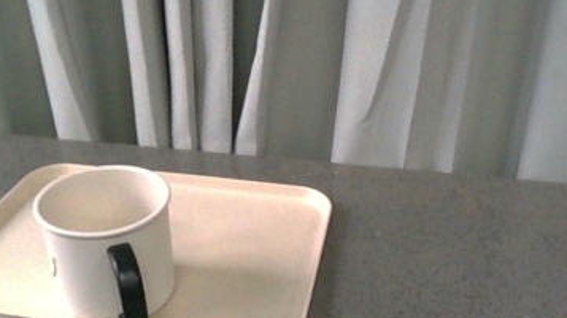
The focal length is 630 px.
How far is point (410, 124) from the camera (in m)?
0.619
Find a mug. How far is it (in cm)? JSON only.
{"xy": [102, 217], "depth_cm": 49.3}
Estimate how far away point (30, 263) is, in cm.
52.8
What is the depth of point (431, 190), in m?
0.631
